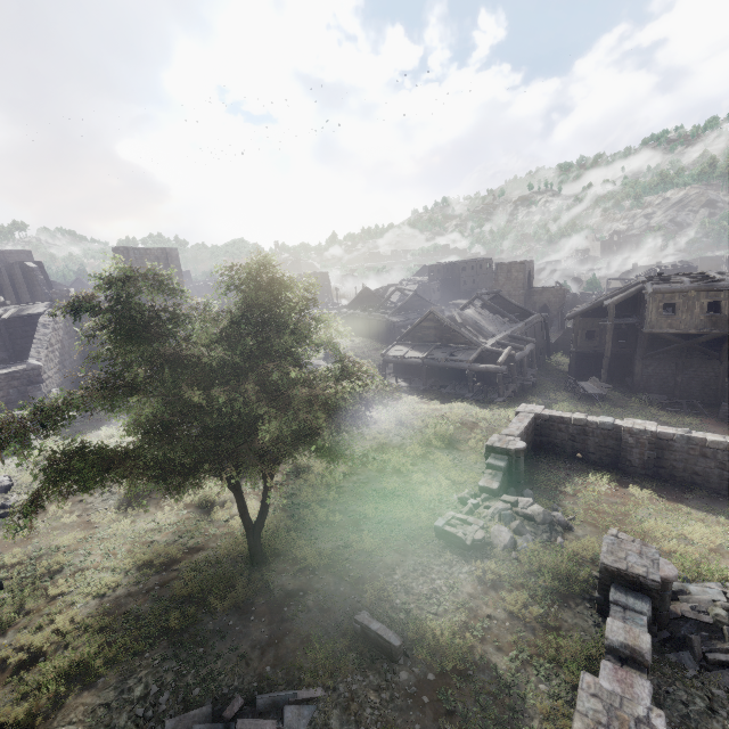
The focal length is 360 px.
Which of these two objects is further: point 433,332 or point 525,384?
point 433,332

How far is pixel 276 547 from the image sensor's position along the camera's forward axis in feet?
42.2

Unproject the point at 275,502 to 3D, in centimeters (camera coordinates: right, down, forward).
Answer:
(-381, 589, 1552)

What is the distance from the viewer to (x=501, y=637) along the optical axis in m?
9.62

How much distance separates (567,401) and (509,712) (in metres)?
23.6

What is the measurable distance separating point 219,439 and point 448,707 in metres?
7.82

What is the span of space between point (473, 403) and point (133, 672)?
2284cm

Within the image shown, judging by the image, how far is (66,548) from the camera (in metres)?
12.9

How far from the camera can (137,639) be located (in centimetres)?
940

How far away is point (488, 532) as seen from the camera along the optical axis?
44.5 feet

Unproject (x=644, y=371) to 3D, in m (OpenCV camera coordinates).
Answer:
(22.66, 0.60, 29.53)

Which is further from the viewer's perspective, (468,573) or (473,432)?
(473,432)

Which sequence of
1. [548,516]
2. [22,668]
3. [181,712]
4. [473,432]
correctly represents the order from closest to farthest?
[181,712] → [22,668] → [548,516] → [473,432]

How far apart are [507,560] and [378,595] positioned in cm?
467

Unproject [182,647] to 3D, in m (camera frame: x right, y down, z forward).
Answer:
(-4.50, 7.01, 9.03)

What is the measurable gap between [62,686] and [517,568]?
1225 centimetres

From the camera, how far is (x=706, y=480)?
1631 centimetres

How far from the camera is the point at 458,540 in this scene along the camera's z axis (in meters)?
12.6

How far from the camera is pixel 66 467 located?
8.23m

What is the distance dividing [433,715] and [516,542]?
21.4ft

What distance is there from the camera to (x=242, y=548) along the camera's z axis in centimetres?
1262

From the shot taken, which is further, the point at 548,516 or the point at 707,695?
the point at 548,516

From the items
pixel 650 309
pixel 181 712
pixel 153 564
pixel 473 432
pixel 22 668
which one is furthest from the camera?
pixel 650 309
